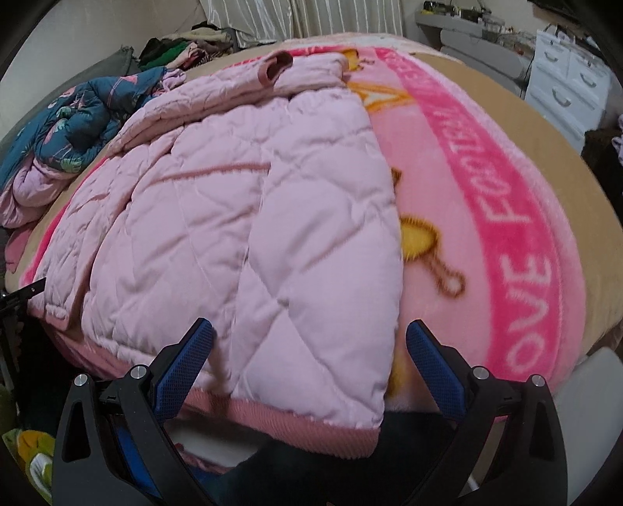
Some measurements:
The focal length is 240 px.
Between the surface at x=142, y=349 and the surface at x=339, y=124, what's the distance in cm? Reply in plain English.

About 24.0 cm.

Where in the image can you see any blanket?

x=506, y=241

